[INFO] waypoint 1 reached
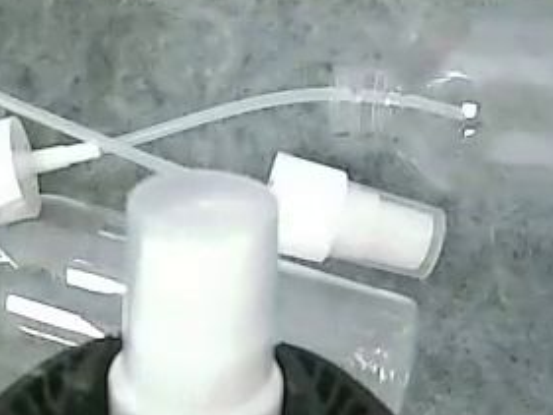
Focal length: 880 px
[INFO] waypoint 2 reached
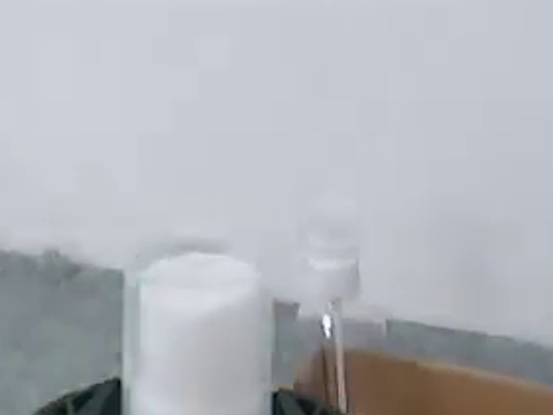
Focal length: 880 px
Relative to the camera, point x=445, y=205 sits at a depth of 23.3 inches.
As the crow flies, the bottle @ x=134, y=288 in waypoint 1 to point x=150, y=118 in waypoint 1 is 4.3 inches.
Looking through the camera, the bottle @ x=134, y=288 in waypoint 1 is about 4.6 inches away.
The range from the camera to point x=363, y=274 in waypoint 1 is 8.3 inches.
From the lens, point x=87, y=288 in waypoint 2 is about 26.5 inches away.
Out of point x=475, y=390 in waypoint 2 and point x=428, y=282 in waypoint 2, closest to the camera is point x=475, y=390 in waypoint 2.
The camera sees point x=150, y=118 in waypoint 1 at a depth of 8.7 inches.
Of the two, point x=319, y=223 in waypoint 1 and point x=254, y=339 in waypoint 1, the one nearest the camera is point x=254, y=339 in waypoint 1.
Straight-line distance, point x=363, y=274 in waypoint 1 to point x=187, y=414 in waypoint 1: 3.9 inches.
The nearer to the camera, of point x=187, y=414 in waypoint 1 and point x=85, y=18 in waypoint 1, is point x=187, y=414 in waypoint 1.
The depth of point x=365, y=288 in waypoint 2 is 25.0 inches.
